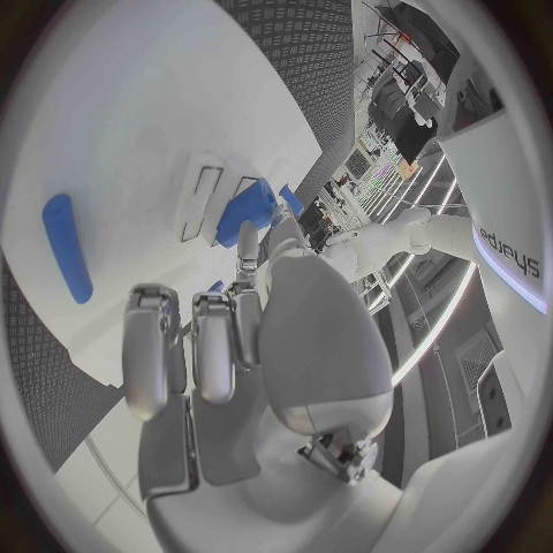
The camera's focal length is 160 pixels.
Question: Between the spot at pixel 199,192 and the spot at pixel 273,176, which is at greater depth?
Answer: Looks like the spot at pixel 273,176.

Question: Along the viewing direction, how far away is the spot at pixel 286,191? No need to be exact.
Answer: That's 0.22 m.

Question: The spot at pixel 204,235 is how far from the camera? No need to be exact.
Answer: About 0.14 m from the camera.

